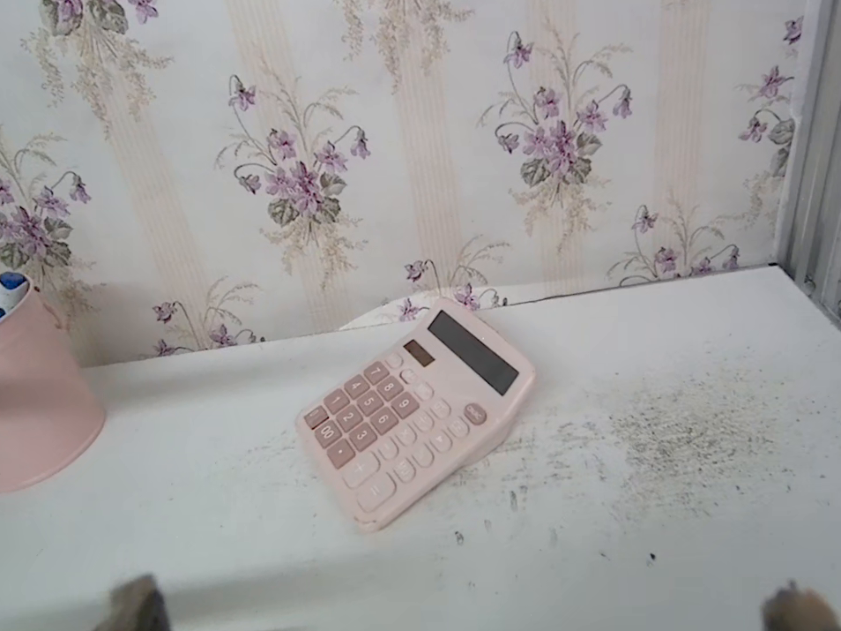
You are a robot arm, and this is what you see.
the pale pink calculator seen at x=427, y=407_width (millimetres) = 147
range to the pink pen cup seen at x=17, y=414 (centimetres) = 40.3
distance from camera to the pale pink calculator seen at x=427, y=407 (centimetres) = 40.6
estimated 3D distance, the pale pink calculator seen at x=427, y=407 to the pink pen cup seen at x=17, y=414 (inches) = 11.0
